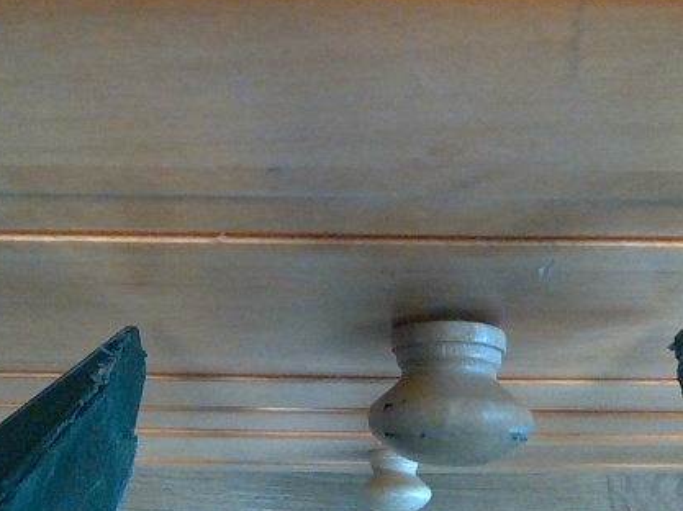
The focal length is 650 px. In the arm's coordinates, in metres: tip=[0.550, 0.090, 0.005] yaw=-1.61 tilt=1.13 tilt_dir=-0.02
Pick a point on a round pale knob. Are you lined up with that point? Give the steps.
Round pale knob: pixel (393, 492)
Spot straight below the gripper: (396, 344)
Error right in the image ≈ 0.003 m
Error up in the image ≈ 0.005 m, after correcting for the viewing angle (in raw pixels, the point is below the landing spot)
Image right, in the arm's axes = (cos(yaw), sin(yaw)) = (cos(-1.61), sin(-1.61)) = (-0.039, -0.999)
Image up, in the arm's axes = (-sin(yaw), cos(yaw)) = (0.999, -0.039)
Move = error right · image right + error up · image up = 0.003 · (-0.039, -0.999) + 0.005 · (0.999, -0.039) = (0.005, -0.003) m
Goal = tip + move = (0.550, 0.090) + (0.005, -0.003) = (0.555, 0.087) m
Length of the move = √(0.005² + (-0.003)²) = 0.006 m
Lined up (within 0.02 m)? 0.006 < 0.02, so yes
